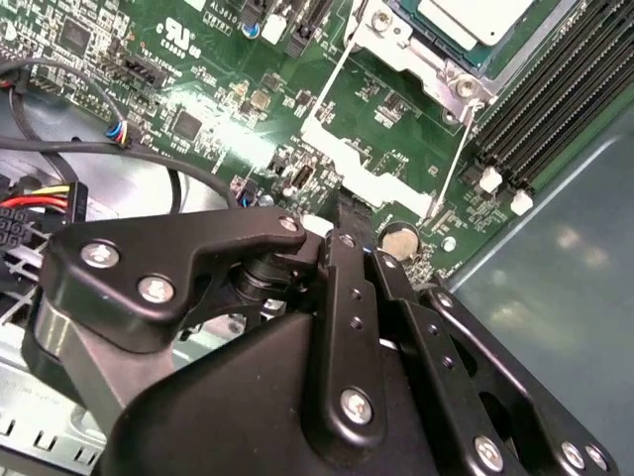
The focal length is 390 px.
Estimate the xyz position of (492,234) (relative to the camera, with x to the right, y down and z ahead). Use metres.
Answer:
(0.096, 0.000, 0.211)

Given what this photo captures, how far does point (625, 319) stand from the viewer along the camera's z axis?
8.58 inches

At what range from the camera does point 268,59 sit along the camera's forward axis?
0.566 feet

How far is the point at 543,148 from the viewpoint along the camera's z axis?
0.184 metres

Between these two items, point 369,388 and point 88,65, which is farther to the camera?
point 88,65

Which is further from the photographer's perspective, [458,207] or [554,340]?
[554,340]

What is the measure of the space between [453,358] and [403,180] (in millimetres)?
121

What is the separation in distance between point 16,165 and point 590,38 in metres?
0.288

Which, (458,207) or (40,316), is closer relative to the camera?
(40,316)

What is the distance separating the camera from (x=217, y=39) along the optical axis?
0.555ft

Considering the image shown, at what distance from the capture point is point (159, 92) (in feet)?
0.593

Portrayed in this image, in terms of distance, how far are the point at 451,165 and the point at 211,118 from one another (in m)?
0.118

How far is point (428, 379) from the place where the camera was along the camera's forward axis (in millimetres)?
82

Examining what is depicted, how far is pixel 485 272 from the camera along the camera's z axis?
207mm

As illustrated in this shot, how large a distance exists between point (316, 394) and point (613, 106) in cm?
19.2

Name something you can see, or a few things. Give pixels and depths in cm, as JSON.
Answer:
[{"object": "cpu cover", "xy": [401, 48], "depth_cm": 16.2}]

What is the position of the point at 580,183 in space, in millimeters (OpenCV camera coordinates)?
(123, -24, 181)

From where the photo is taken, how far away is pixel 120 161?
0.212 metres
